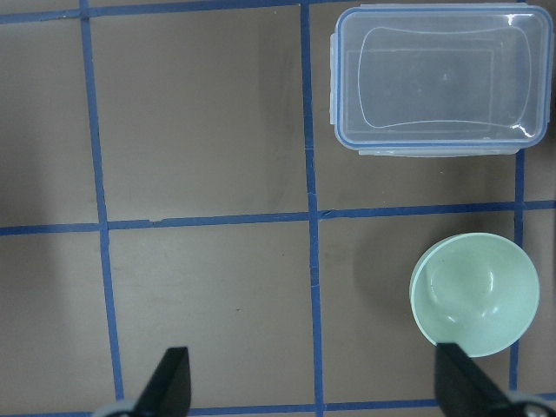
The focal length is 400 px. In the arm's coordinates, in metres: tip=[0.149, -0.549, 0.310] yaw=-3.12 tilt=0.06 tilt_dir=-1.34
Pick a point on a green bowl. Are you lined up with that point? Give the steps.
Green bowl: pixel (473, 287)
Where the gripper would land: (294, 243)
Error right in the image ~ 0.208 m
Error up in the image ~ -0.057 m
Image right, in the arm's axes = (cos(yaw), sin(yaw)) = (cos(-3.12), sin(-3.12)) = (-1.000, -0.022)
Image up, in the arm's axes = (-sin(yaw), cos(yaw)) = (0.022, -1.000)
Move = error right * image right + error up * image up = 0.208 * (-1.000, -0.022) + (-0.057) * (0.022, -1.000) = (-0.209, 0.052) m
Target = tip + move = (0.149, -0.549) + (-0.209, 0.052) = (-0.060, -0.497) m
Length of the move = sqrt((-0.209)**2 + 0.052**2) = 0.215 m
Lined up (within 0.02 m)? 0.215 >= 0.02, so no
